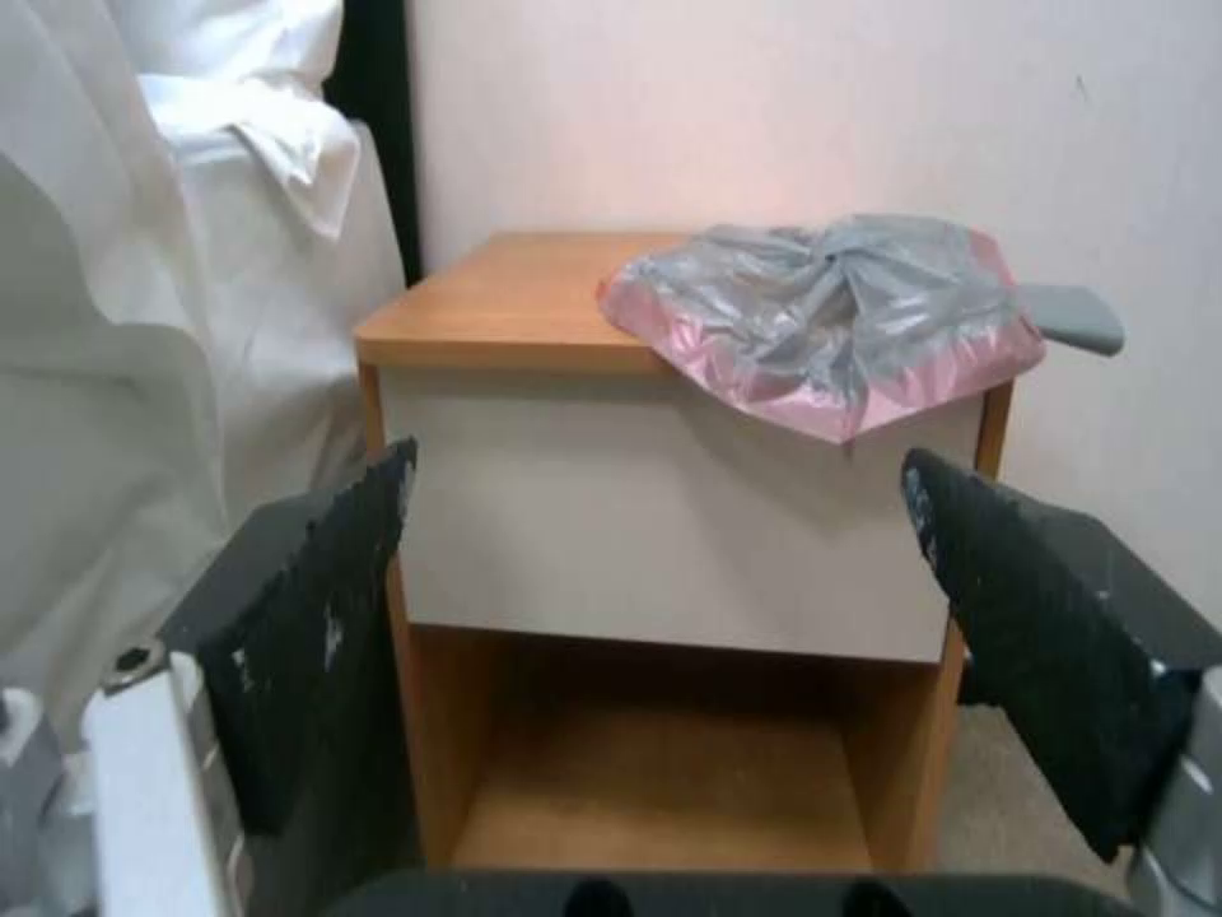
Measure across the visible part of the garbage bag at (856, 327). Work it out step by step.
Real span ≈ 18.7 cm
Edges: (651, 345), (1025, 314)
Span in pixels = √((1025 - 651)² + (345 - 314)²) = 375 px
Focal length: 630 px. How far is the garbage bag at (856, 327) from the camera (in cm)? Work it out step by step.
Depth = focal length · real span / span in pixels = 630 · 18.7 / 375 = 31.4 cm
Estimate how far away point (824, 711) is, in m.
0.665
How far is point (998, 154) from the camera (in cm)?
59.1
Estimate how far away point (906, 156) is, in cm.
60.3
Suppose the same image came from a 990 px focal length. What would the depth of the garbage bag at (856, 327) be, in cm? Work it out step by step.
Depth = focal length · real span / span in pixels = 990 · 18.7 / 375 = 49.4 cm
